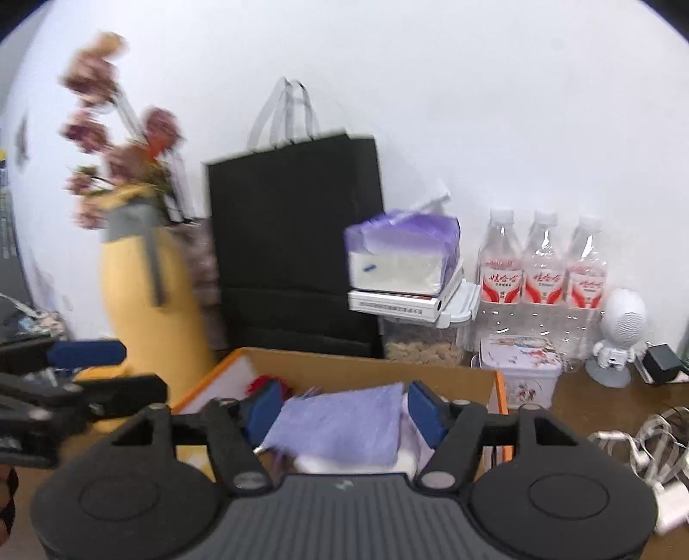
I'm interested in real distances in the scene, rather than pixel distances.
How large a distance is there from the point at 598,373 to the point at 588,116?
354mm

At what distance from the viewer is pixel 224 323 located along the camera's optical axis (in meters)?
0.50

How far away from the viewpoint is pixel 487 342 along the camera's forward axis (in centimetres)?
37.3

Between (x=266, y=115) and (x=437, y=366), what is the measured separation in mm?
444

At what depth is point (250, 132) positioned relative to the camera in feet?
1.49

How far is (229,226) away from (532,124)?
435 millimetres

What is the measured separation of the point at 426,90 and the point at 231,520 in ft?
1.50

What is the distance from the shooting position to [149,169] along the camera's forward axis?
1.206ft

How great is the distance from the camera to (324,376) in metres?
0.38

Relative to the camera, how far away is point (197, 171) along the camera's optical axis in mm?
522

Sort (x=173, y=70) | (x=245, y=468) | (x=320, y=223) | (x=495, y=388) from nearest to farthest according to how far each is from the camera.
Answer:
(x=245, y=468) → (x=495, y=388) → (x=320, y=223) → (x=173, y=70)

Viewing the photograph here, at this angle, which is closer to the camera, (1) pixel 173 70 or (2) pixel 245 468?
(2) pixel 245 468

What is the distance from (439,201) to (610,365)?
35.3cm

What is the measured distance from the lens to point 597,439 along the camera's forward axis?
0.830 feet

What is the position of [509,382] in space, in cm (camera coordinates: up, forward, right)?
(-8.4, 32.7, 18.7)

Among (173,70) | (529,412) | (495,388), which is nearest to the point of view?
(529,412)

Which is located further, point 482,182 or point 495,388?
point 482,182

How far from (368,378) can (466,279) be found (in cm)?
19.0

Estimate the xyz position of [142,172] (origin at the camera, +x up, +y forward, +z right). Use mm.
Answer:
(196, 363, -293)

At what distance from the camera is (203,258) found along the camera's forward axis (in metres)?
0.47

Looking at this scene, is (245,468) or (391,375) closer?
(245,468)

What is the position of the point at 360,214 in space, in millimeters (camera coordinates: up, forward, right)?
(106, 348, 16)

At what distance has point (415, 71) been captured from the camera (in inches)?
13.10
